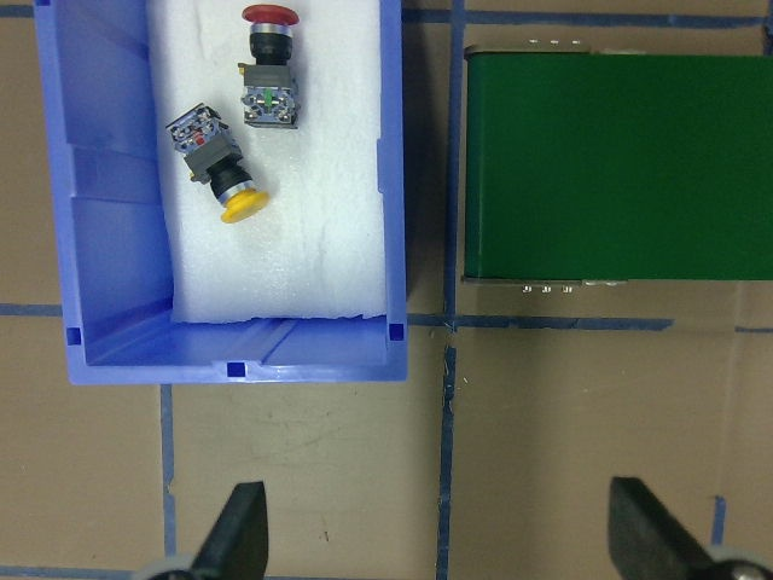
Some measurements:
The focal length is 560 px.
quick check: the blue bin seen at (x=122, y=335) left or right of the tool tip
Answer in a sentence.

To center on the blue bin seen at (x=122, y=335), the arm must translate left.

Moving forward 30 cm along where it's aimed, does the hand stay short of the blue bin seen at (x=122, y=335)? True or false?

false

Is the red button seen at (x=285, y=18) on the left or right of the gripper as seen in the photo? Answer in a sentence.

To reach the red button seen at (x=285, y=18), the hand has to go left.

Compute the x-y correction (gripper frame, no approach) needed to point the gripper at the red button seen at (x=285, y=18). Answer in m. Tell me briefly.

Move 0.086 m left and 0.219 m up.

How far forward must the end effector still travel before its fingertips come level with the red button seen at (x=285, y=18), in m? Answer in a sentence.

The approach-axis offset between the TCP and the red button seen at (x=285, y=18) is 0.250 m.

